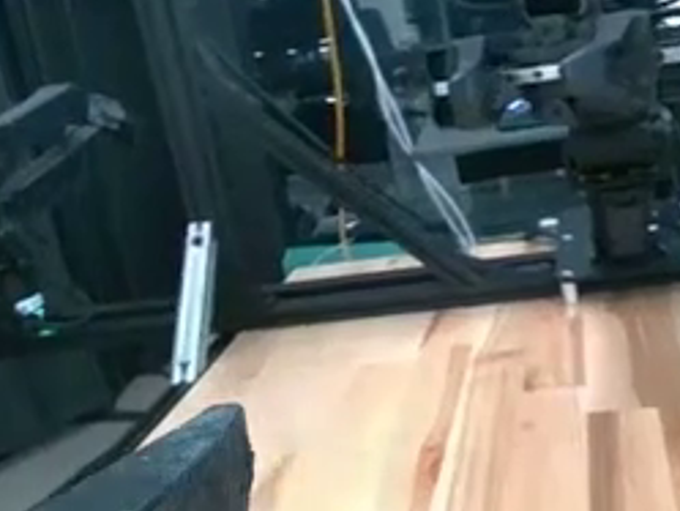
Q1. Estimate depth: the spot at pixel (279,50).
A1. roughly 12.0 feet

Q2. Can you tell me whether the spot at pixel (345,23) or the spot at pixel (386,329) is closer to the camera?
A2. the spot at pixel (386,329)

Q3. What's the depth of the spot at pixel (1,449) in this frame?
A3. roughly 8.9 feet

Q4. Hey, which is nearer the camera, the spot at pixel (195,373) or the spot at pixel (550,375)?
A4. the spot at pixel (550,375)

Q5. What's the camera depth reading for the spot at pixel (45,17)?
A5. roughly 8.8 feet

Q6. How far does the spot at pixel (195,373) sit from the spot at pixel (550,375)?
A6. roughly 1.0 feet

